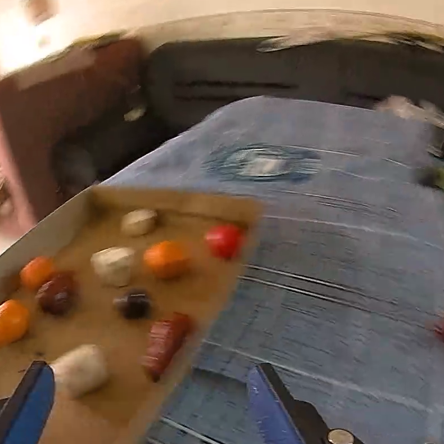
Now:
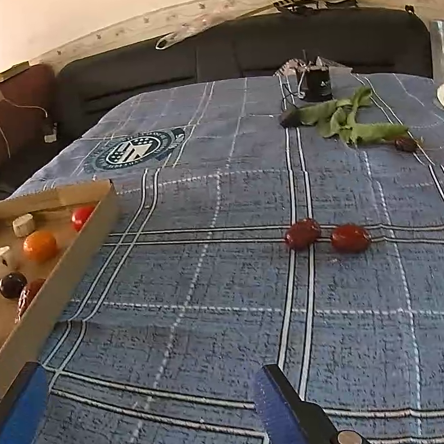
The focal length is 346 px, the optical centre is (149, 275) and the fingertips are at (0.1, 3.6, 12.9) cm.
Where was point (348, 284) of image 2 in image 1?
out of view
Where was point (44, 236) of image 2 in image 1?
[176, 251]
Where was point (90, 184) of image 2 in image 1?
[232, 198]
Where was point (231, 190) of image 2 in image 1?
[379, 249]
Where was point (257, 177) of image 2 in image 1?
[403, 241]
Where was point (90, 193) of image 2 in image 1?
[233, 210]
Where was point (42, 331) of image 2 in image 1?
[180, 379]
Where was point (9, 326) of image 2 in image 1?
[131, 359]
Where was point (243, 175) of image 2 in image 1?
[388, 233]
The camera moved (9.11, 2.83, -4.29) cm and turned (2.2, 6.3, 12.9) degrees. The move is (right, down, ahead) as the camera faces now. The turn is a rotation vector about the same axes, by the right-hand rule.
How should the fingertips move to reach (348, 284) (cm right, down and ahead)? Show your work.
Same point in image 1: out of view, so can't triangulate
Depth ≈ 20.8 cm
Right of the camera ≈ 13.6 cm
Down from the camera ≈ 0.6 cm
From the fingertips = (right, down, depth) − fingertips = (13.6, 0.6, 20.8) − (0.1, 3.6, 12.9) = (13.5, -3.0, 7.9) cm
Between the fingers? no
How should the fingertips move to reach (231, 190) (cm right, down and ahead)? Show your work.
Same point in image 1: (379, 249)
Lens distortion: too large to triangulate
Depth ≈ 31.7 cm
Right of the camera ≈ 7.9 cm
Down from the camera ≈ -8.1 cm
From the fingertips = (right, down, depth) − fingertips = (7.9, -8.1, 31.7) − (0.1, 3.6, 12.9) = (7.8, -11.7, 18.8) cm
Between the fingers? no
